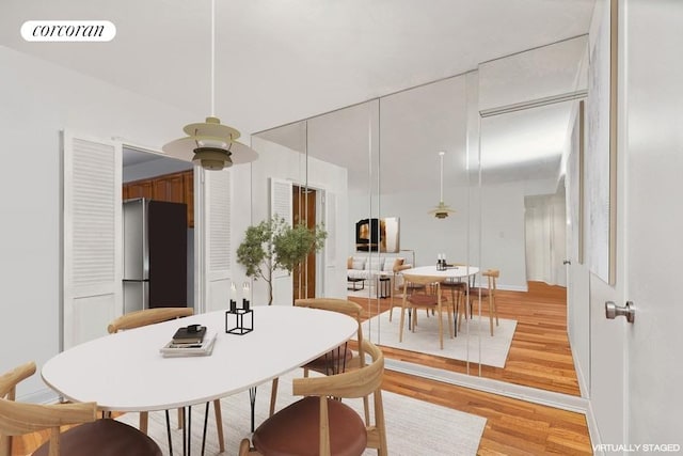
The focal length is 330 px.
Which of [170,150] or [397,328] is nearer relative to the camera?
[170,150]

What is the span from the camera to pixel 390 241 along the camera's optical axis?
338 cm

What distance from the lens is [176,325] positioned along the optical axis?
5.90 ft

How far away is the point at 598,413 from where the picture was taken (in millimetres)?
1855

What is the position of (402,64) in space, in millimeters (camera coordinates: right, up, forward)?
(498, 1325, 2680)

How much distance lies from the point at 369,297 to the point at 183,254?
235 centimetres

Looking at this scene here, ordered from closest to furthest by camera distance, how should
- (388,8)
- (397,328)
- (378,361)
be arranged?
(378,361), (388,8), (397,328)

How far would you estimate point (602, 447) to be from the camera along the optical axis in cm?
170

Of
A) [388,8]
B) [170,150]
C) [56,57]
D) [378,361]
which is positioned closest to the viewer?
[378,361]

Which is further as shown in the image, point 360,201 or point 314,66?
point 360,201

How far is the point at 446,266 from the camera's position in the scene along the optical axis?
2998 millimetres

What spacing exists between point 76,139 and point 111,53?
2.48 feet

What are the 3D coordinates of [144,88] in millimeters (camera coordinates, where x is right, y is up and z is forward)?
(-1820, 1292, 3053)

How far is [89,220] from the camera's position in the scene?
2768mm

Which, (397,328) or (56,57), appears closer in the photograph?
(56,57)

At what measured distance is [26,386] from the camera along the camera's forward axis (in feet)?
7.88

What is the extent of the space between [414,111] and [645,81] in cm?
250

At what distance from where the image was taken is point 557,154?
2.58 m

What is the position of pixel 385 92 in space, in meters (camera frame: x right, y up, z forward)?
(0.43, 1.31, 3.20)

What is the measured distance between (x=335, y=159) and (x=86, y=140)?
231 centimetres

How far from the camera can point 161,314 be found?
6.88 feet

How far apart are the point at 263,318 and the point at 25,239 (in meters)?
1.99

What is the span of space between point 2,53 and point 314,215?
2.92 metres
